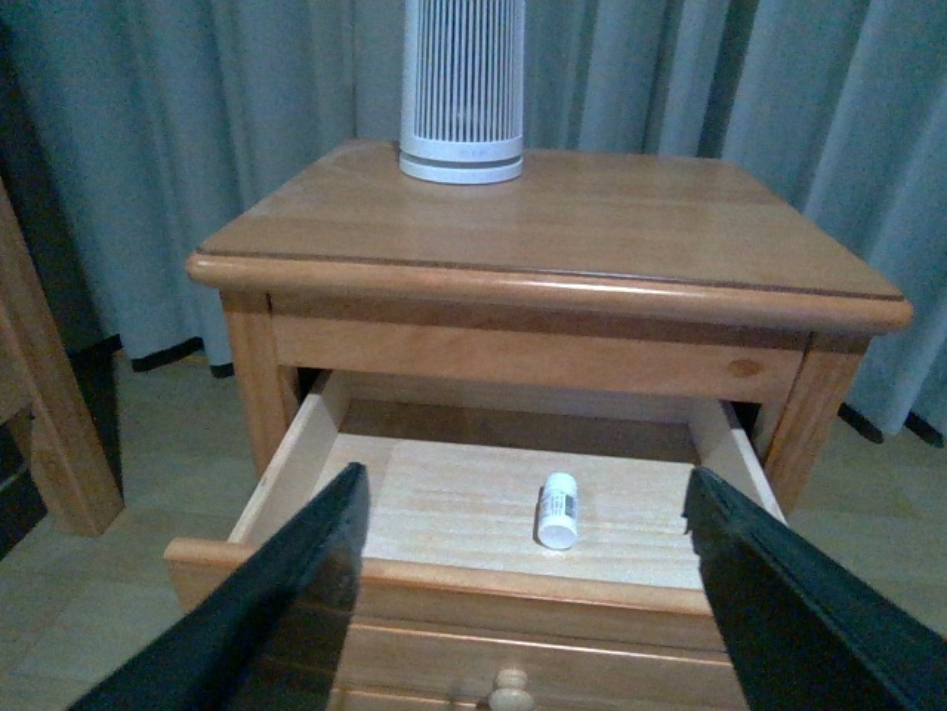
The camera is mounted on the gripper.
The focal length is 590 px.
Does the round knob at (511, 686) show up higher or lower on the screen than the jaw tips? The round knob at (511, 686) is lower in the frame.
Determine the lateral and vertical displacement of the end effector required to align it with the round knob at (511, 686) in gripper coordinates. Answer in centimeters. You'd move 1.2cm to the right and 24.0cm down.
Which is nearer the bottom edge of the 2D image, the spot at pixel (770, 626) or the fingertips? The spot at pixel (770, 626) is closer to the bottom edge than the fingertips.
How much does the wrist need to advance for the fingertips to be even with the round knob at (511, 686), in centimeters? The round knob at (511, 686) is 11.0cm ahead.
